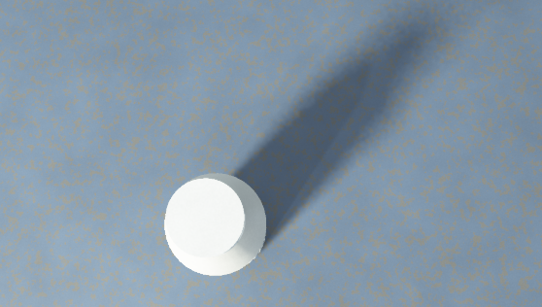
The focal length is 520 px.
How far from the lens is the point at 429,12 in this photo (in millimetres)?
360

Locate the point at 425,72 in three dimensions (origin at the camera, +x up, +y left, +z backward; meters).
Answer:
(0.052, -0.100, -0.352)

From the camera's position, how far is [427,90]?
1.148 feet

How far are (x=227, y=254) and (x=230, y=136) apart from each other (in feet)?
0.461

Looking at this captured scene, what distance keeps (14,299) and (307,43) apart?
25.8cm

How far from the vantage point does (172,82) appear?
349 millimetres

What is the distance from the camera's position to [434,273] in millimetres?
328

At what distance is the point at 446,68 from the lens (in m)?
0.353

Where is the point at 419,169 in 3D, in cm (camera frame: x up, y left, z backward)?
(-1.0, -9.3, -34.0)

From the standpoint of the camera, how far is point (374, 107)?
13.67 inches

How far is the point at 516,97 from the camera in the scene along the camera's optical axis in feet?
1.147

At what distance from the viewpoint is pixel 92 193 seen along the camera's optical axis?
33.4 centimetres
